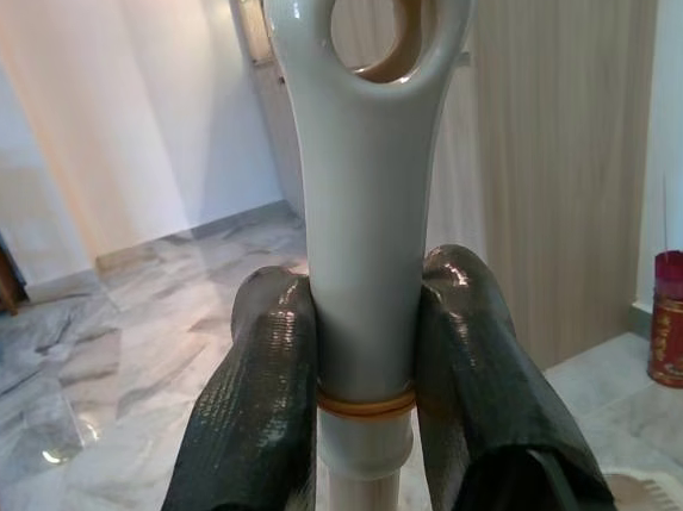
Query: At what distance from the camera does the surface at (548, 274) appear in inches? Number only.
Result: 43.0
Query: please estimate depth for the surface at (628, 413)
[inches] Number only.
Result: 40.4
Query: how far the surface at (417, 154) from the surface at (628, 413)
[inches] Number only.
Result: 46.2
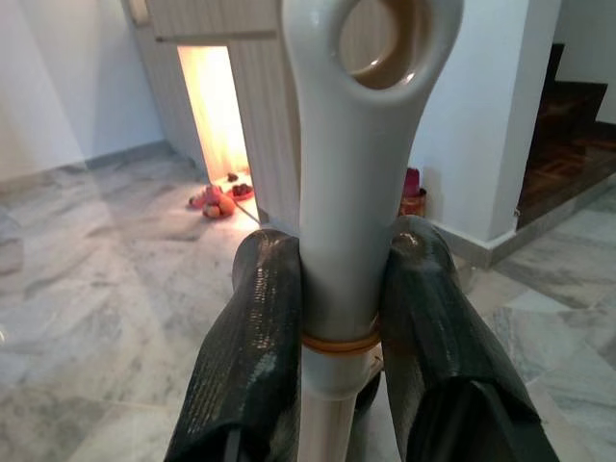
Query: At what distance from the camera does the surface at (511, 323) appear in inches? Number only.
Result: 42.7
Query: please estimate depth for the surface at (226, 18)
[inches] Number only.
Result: 50.5
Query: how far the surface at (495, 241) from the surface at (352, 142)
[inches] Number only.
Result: 53.2
